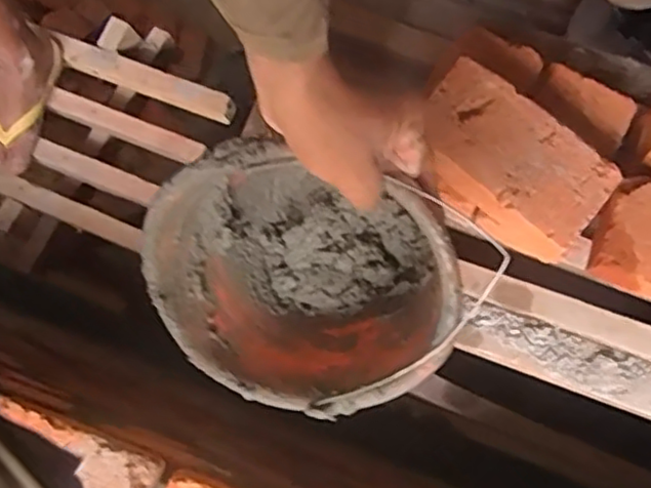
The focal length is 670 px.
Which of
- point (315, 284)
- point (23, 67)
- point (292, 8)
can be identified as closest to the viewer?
point (292, 8)

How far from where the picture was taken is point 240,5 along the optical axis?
364mm

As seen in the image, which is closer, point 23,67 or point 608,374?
point 608,374

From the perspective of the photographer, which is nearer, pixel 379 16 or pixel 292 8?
pixel 292 8

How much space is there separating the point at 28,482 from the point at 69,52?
913mm

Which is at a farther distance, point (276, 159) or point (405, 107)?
point (276, 159)

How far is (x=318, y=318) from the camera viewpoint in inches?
24.57

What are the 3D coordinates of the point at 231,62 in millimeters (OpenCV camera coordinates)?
(-329, -631, 2394)

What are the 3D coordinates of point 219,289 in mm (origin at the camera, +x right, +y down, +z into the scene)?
(-95, 42, 604)

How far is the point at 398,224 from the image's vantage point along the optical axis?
1.973 feet

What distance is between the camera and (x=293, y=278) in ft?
2.051

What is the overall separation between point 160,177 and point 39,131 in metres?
0.211

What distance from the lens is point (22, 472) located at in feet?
1.332

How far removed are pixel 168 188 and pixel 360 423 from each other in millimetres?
1267

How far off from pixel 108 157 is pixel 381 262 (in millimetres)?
719

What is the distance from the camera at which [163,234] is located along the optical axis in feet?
1.770

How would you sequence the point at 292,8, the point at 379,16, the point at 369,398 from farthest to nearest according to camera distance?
1. the point at 379,16
2. the point at 369,398
3. the point at 292,8

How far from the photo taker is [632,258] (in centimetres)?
62.9

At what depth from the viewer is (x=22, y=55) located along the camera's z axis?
107.0cm

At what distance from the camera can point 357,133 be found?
398mm

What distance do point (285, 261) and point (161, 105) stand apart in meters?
0.698

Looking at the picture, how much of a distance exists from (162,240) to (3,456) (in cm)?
20.4

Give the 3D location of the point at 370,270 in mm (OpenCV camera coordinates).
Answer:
(41, 24, 610)
